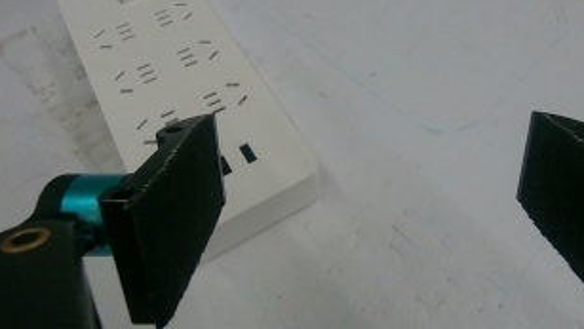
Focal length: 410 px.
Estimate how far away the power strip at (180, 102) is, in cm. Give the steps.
Real span ≈ 8.6 cm
Opposite edges: (119, 146), (245, 57)
Span in the image = √((245 − 119)² + (146 − 57)²) = 154 px
Depth = focal length × real span ÷ span in the image = 410 × 8.6 ÷ 154 = 22.9 cm
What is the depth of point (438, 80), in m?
0.281
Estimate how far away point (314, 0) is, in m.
0.323
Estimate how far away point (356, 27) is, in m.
0.308
